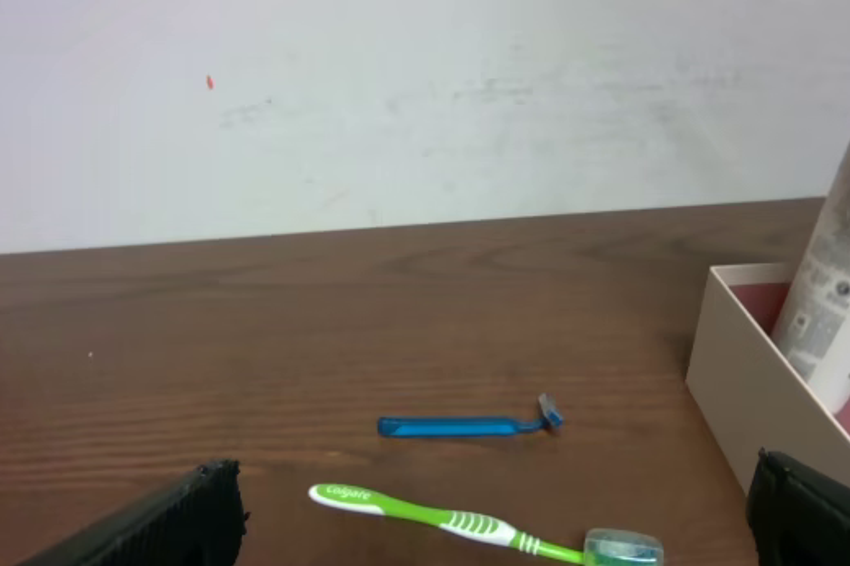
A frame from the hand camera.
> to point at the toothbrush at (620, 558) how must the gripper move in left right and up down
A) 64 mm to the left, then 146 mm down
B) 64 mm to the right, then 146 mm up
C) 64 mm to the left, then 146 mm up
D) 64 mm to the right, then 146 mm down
D
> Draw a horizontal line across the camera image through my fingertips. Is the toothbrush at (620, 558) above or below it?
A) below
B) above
A
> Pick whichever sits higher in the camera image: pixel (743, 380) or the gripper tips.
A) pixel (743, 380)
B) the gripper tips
A
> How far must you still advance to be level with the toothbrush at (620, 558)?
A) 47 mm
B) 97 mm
B
